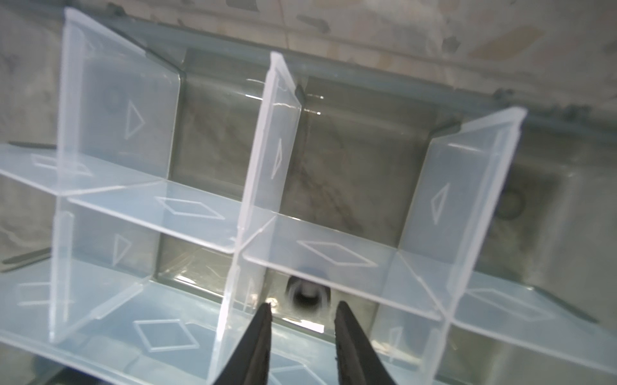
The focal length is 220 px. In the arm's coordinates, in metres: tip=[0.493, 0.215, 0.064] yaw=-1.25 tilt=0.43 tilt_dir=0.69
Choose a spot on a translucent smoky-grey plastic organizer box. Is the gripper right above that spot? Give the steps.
Translucent smoky-grey plastic organizer box: pixel (127, 328)
Where the gripper would land: (312, 272)
Gap right in the picture ≈ -0.087 m
Gap up in the picture ≈ -0.013 m
Picture right, in the arm's axes = (cos(yaw), sin(yaw)) = (cos(-1.25), sin(-1.25)) = (0.315, -0.949)
Picture up, in the arm's axes = (-sin(yaw), cos(yaw)) = (0.949, 0.315)
Move = gap right * picture right + gap up * picture up = -0.087 * (0.315, -0.949) + (-0.013) * (0.949, 0.315) = (-0.040, 0.078) m
Goal = tip + move = (0.493, 0.215) + (-0.040, 0.078) = (0.453, 0.293) m
Distance to move = sqrt((-0.040)^2 + 0.078^2) = 0.088 m
Lined up (within 0.02 m)? 0.088 >= 0.02, so no
